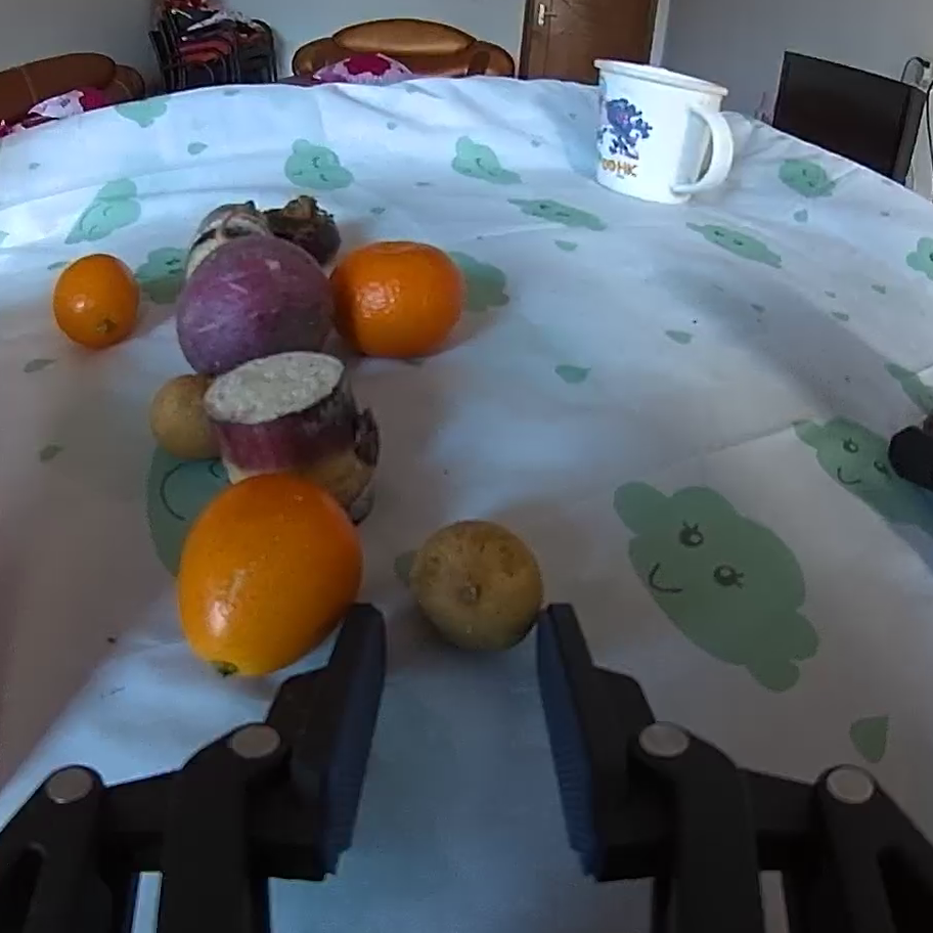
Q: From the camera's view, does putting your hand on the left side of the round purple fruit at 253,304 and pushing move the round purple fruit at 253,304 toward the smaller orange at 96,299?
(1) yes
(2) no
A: (2) no
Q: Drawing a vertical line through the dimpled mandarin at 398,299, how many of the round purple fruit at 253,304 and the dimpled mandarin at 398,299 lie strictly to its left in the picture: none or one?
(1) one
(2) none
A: (1) one
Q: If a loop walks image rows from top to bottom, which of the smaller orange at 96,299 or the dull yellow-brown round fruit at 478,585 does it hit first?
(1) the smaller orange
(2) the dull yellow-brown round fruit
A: (1) the smaller orange
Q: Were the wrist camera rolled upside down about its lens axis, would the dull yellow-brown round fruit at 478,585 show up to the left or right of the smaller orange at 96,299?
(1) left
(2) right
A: (1) left
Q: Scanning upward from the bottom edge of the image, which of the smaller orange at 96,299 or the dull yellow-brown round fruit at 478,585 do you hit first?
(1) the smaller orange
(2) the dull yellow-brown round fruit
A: (2) the dull yellow-brown round fruit
